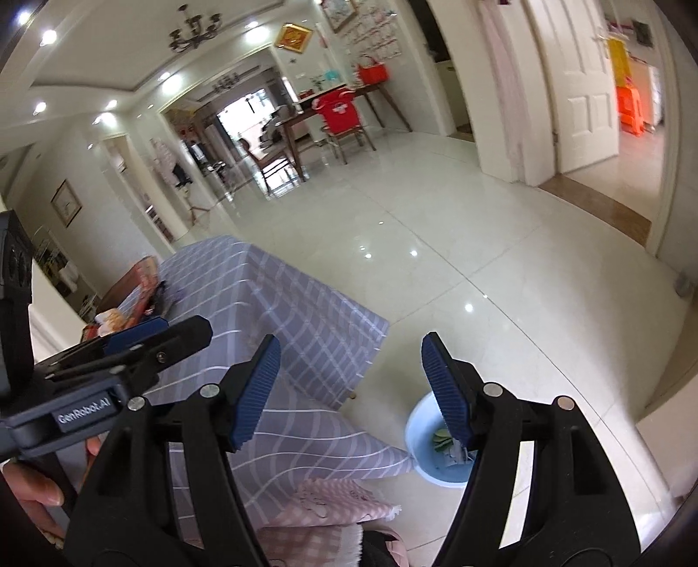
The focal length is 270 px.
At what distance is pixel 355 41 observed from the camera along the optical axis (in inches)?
96.98

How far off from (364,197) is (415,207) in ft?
1.650

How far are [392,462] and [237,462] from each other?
26.1cm

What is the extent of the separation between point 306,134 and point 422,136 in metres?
2.558

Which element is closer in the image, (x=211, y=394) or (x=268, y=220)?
(x=211, y=394)

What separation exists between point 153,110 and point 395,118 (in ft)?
12.562

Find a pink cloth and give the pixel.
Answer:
[336, 506]

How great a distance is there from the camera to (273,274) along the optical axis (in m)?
0.373

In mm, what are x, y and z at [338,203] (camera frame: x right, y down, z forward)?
(-105, -514, 2071)

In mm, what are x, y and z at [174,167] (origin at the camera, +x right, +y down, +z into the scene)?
(-2809, -1616, 3380)

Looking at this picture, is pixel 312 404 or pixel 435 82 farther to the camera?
pixel 435 82

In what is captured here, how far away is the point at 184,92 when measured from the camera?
298.2cm

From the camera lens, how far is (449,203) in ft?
4.911

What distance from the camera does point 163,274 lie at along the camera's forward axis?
1.474 feet

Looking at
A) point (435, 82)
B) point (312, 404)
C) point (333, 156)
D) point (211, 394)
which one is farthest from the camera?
point (333, 156)

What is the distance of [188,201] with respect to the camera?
3.864 meters

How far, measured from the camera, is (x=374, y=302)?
1.162 meters

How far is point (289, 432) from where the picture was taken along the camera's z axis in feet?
0.775
